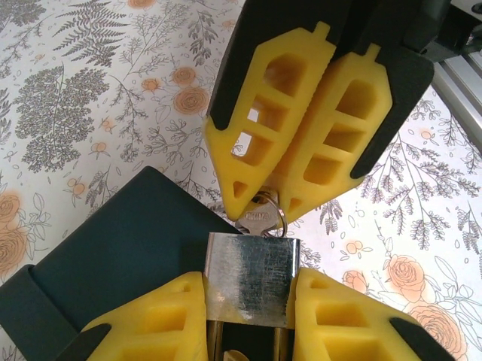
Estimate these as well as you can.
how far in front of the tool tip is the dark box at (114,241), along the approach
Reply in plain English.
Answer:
Along where the gripper points, the separation between its tips and the dark box at (114,241) is 0.020 meters.
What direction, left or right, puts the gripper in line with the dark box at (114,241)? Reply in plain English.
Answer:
With the gripper as reference, the dark box at (114,241) sits to the left.
